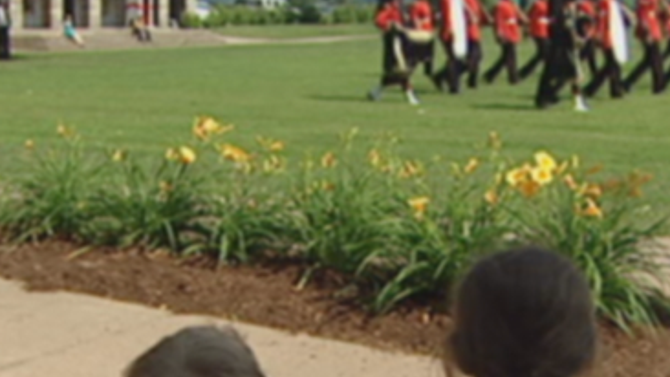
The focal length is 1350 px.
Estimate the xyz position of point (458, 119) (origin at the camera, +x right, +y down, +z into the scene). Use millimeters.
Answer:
(1540, -860, 16924)

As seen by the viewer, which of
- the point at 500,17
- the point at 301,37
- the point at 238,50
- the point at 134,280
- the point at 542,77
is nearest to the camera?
the point at 134,280

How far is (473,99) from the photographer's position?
21027mm

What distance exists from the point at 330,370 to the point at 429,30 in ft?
54.4

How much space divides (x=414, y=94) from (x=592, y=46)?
286cm

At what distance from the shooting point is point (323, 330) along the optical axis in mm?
6157

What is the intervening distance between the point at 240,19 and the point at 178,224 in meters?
64.6

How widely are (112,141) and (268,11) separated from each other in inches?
2416

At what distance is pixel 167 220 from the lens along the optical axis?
7538 millimetres

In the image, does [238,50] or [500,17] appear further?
[238,50]

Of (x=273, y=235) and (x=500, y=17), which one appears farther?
(x=500, y=17)

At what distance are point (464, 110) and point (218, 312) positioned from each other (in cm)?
1241

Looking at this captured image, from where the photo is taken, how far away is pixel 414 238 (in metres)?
6.31

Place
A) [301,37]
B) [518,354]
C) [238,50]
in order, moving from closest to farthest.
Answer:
[518,354] → [238,50] → [301,37]

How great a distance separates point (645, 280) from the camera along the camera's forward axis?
6.32m

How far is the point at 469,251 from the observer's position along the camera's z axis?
6.10m

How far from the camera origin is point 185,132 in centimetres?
1493

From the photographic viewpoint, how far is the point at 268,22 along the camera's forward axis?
7401 centimetres

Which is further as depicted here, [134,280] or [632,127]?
[632,127]

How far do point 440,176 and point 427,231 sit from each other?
13.8 feet

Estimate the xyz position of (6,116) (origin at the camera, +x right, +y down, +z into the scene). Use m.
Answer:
(-4.39, -0.97, 17.83)

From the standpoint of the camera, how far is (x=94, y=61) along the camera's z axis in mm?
36580

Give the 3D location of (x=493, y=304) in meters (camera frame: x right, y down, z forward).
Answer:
(0.29, 0.21, 2.50)
